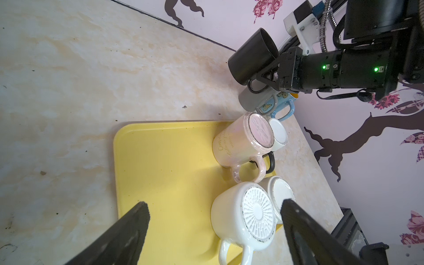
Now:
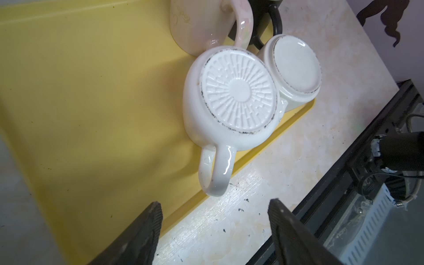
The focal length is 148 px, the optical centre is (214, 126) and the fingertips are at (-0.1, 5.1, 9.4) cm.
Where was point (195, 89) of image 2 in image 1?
[239, 209]
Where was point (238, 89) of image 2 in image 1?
[257, 211]
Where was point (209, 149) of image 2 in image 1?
[228, 241]
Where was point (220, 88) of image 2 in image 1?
[249, 209]
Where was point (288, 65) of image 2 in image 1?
[279, 198]
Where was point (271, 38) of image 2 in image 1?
[271, 177]
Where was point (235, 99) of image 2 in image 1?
[255, 217]
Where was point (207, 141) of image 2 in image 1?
[239, 241]
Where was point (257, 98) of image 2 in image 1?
[265, 218]
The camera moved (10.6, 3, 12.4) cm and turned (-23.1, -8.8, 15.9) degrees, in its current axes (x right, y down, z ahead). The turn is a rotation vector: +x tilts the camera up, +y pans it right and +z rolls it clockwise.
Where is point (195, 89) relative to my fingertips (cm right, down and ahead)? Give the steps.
Match in image 1: (239, 209)
Lens distortion: small
With the camera's turn undone = (239, 209) rotated by (23.1, 8.8, -15.9) degrees = (271, 133)
Parallax in x = 271 - 195 = 76 px
Pixels from centre = 271 - 214 = 57 px
Depth = (focal length * move right - pixels from centre * move ahead) / parallax = (148 * 10.6 - 57 * 12.4) / 76 = (1568.8 - 706.8) / 76 = 862 / 76 = 11.3 cm
Right of the camera ~ -1.4 cm
Down from the camera ~ -2.6 cm
Offset = (right, down, depth) - fingertips = (-1.4, -2.6, 11.3) - (-0.1, 5.1, 9.4) = (-1.3, -7.7, 1.9) cm
Between the fingers? no
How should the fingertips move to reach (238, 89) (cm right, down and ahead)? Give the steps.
Match in image 1: (257, 211)
Lens distortion: small
With the camera's turn undone = (257, 211) rotated by (23.1, 8.8, -15.9) degrees = (289, 130)
Parallax in x = 289 - 238 = 51 px
Pixels from centre = 289 - 214 = 75 px
Depth = (focal length * move right - pixels from centre * move ahead) / parallax = (148 * 10.6 - 75 * 12.4) / 51 = (1568.8 - 930) / 51 = 638.8 / 51 = 12.5 cm
Right of the camera ~ 2.0 cm
Down from the camera ~ -2.9 cm
Offset = (right, down, depth) - fingertips = (2.0, -2.9, 12.5) - (-0.1, 5.1, 9.4) = (2.1, -8.0, 3.1) cm
Between the fingers? no
